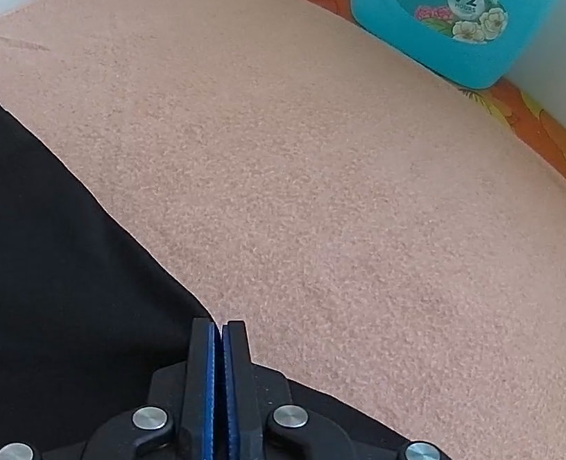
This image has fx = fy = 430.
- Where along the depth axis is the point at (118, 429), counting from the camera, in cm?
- It's 7.0 centimeters away.
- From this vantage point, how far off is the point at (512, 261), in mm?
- 210 millimeters from the camera.
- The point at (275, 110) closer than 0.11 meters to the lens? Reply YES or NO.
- NO
